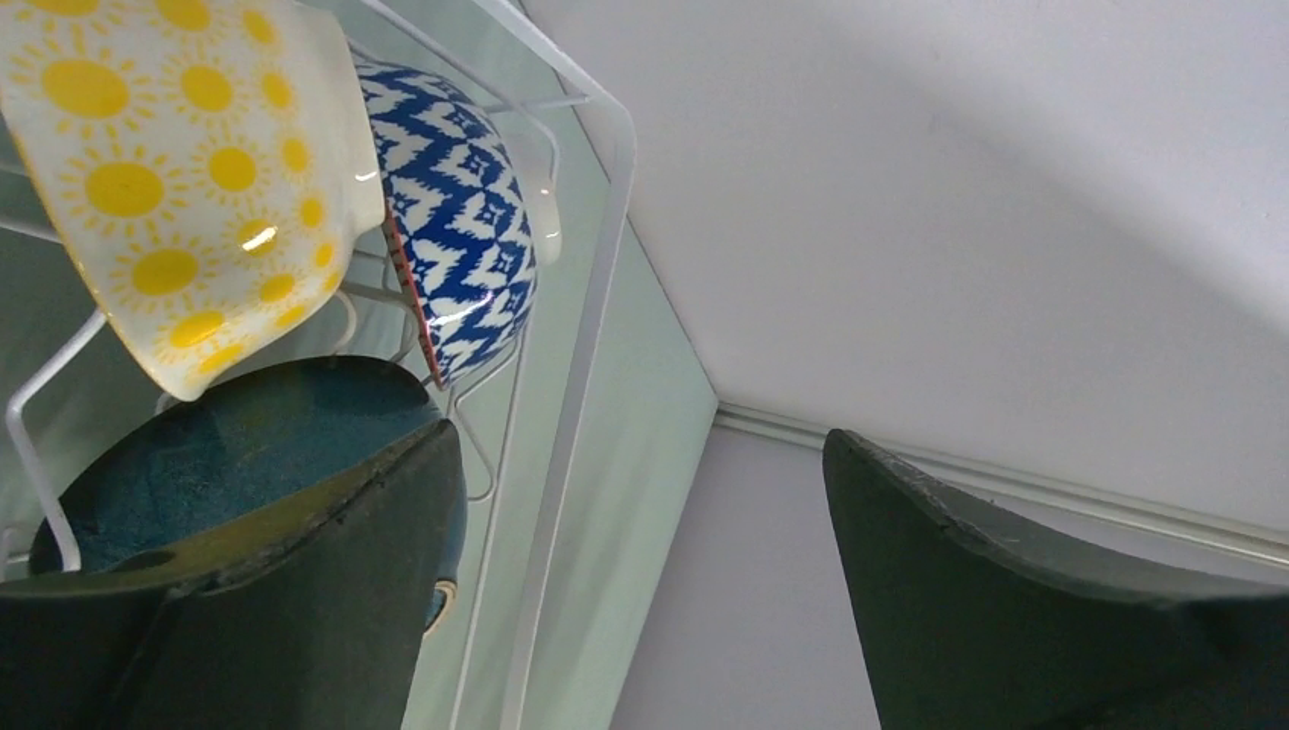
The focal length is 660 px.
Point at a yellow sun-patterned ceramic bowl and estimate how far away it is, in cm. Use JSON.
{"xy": [186, 113], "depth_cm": 11.6}
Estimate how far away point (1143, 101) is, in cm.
29.6
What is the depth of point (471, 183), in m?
0.19
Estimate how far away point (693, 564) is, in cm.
83.7
